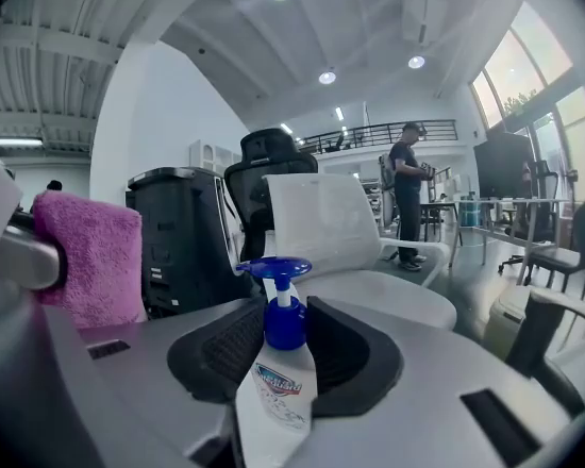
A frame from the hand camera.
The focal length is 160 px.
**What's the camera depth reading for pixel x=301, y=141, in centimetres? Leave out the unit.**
577

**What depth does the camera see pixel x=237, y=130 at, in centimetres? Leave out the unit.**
288

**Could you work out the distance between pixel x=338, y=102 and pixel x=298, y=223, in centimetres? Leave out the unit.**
632

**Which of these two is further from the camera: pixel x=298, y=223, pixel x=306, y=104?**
pixel x=306, y=104

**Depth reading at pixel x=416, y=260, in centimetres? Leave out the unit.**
163

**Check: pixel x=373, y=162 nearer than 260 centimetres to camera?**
No.

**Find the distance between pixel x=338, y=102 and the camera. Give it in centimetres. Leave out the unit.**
458

